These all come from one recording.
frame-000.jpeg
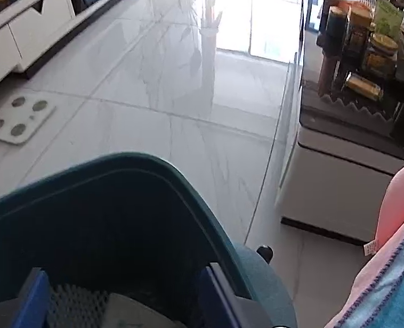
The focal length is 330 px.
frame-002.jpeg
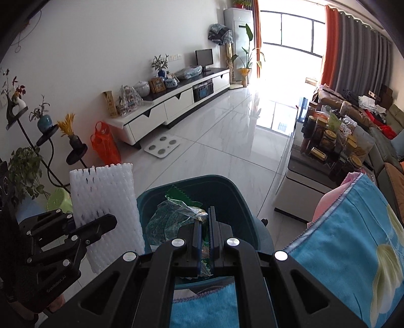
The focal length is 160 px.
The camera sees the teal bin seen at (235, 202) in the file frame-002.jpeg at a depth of 287 mm.
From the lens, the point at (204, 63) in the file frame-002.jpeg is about 2112 mm away.
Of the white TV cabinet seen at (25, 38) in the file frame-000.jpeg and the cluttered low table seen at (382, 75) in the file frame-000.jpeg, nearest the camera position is the cluttered low table.
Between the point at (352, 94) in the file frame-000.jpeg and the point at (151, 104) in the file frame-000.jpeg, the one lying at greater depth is the point at (151, 104) in the file frame-000.jpeg.
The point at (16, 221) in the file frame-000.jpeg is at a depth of 228 mm.
